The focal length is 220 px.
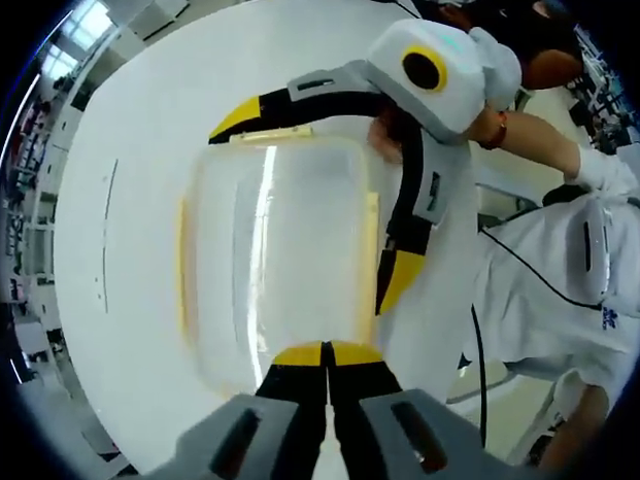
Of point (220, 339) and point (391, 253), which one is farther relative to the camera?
point (220, 339)

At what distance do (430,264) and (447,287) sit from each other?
0.107 ft

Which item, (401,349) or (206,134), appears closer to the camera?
(401,349)

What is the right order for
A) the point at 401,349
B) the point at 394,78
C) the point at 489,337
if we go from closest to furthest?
the point at 394,78, the point at 401,349, the point at 489,337

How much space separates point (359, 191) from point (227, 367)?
0.247 metres

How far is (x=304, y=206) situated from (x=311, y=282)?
0.241 feet

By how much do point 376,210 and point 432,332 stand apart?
15.1cm

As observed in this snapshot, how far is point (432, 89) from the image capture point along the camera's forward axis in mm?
84

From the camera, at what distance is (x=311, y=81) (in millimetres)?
124

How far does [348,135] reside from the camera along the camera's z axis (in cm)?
20.8

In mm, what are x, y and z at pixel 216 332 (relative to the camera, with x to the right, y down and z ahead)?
(-118, 105, 213)

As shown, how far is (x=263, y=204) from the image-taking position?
0.701 feet

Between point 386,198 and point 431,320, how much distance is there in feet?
0.431

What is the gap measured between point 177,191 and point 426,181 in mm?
271

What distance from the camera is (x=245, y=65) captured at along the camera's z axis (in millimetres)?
232

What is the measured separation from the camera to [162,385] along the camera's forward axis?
0.725 feet

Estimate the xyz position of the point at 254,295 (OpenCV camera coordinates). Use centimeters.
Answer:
(-6.7, 5.6, 21.0)

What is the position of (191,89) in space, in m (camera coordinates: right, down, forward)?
(-0.209, -0.244, 0.242)

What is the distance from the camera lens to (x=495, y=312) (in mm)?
320

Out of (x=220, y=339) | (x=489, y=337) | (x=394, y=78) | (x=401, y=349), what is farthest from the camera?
(x=489, y=337)

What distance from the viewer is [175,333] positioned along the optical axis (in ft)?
0.721

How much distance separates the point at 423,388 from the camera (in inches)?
7.17

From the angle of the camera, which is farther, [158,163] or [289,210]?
[158,163]
